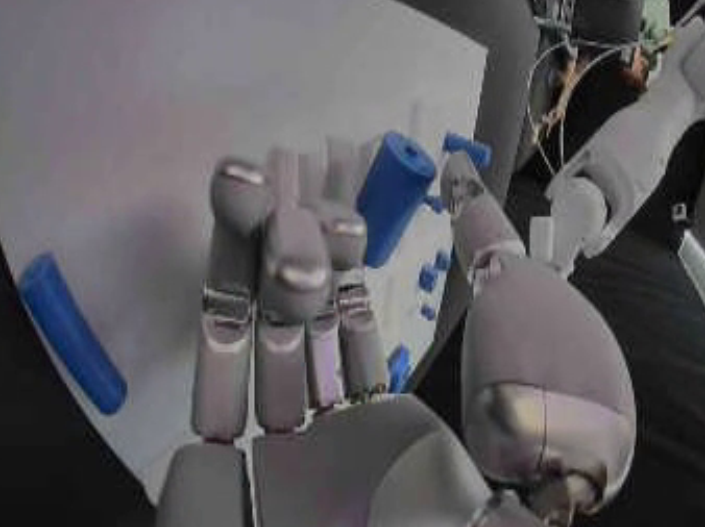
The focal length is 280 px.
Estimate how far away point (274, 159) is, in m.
0.119
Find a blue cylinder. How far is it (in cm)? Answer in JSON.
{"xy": [401, 173], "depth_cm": 15.1}
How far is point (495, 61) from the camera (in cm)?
33.5
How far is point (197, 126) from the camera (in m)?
0.085
